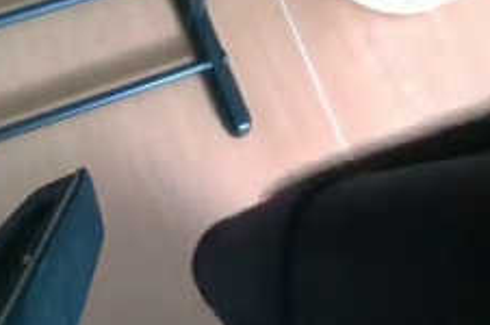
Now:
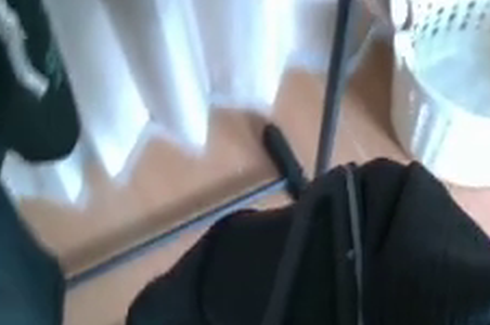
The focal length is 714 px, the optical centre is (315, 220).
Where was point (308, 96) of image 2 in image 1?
out of view
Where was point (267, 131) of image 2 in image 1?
out of view
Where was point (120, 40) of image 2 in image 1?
out of view
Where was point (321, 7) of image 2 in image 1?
out of view
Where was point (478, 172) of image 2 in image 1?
out of view
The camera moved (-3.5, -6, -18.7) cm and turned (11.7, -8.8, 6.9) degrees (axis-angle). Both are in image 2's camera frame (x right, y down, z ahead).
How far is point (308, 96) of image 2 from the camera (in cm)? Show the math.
Match in image 1: out of view, so can't triangulate
Depth by eye ≈ 149.6 cm
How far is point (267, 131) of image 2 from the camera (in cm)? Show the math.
Match in image 1: out of view, so can't triangulate
Depth by eye ≈ 143.2 cm
